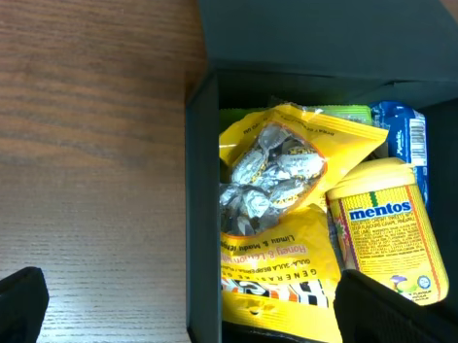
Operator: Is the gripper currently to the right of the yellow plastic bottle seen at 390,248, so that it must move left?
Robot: no
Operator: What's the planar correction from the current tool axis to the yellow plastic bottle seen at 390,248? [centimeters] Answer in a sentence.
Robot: The alignment correction needed for the yellow plastic bottle seen at 390,248 in the end effector's frame is 12.6cm right and 5.4cm down.
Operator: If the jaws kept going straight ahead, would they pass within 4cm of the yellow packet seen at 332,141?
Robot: no
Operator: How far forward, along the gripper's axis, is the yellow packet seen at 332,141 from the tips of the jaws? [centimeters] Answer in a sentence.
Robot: The forward distance from the fingertips along the gripper's pointing direction to the yellow packet seen at 332,141 is 10.4cm.
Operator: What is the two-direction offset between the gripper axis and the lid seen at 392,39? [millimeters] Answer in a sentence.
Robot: Aligning the claw with the lid seen at 392,39 in the end effector's frame takes 137mm right and 62mm up.
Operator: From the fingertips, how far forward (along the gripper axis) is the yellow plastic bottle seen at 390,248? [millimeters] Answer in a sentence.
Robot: The gripper's remaining advance to be level with the yellow plastic bottle seen at 390,248 is 84mm.
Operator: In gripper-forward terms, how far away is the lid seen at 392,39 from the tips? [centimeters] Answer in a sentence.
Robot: Along where the gripper points, the separation between its tips and the lid seen at 392,39 is 15.8cm.
